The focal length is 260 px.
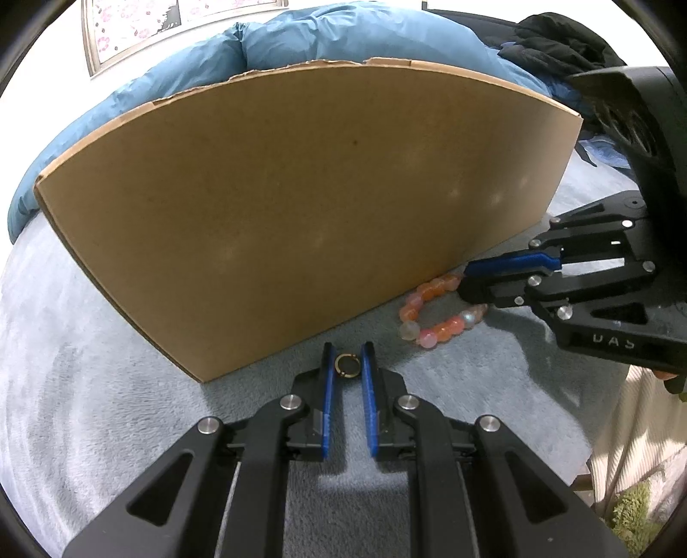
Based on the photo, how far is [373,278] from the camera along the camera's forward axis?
11.3 cm

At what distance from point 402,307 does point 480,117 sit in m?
0.10

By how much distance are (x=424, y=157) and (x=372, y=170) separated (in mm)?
20

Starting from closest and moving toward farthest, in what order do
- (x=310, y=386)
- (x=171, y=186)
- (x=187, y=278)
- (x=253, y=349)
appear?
1. (x=171, y=186)
2. (x=187, y=278)
3. (x=310, y=386)
4. (x=253, y=349)

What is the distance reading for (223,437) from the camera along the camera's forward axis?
6.2cm

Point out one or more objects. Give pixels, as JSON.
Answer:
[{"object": "blue duvet", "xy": [301, 47]}]

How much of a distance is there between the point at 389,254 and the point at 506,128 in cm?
7.6

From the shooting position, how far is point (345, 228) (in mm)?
84

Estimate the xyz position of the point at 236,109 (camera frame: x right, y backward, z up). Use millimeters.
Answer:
(-22, -42, 37)

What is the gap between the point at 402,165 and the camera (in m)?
0.07

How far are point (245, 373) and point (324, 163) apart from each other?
0.319 feet

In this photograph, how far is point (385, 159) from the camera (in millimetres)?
70

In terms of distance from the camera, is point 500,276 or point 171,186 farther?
point 500,276

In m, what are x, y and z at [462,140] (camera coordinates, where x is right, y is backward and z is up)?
(0.042, -0.076, 0.052)

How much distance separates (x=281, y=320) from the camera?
0.10 meters

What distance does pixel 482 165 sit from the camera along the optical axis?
0.298 ft

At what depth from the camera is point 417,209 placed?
0.308 ft

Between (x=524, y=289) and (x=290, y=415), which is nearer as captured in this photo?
(x=290, y=415)
